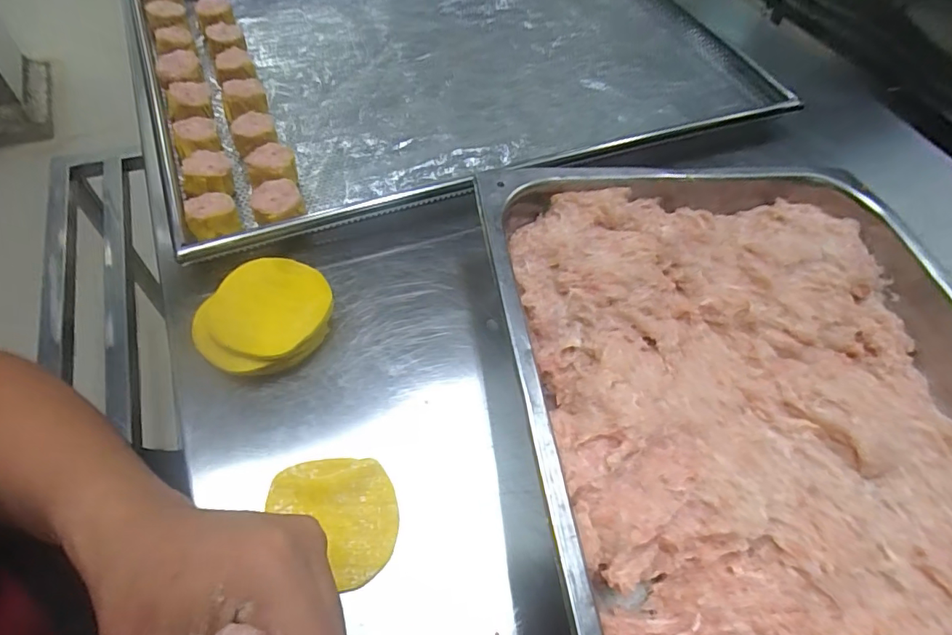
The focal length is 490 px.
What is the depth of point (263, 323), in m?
0.325
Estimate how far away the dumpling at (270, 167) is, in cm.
41.1
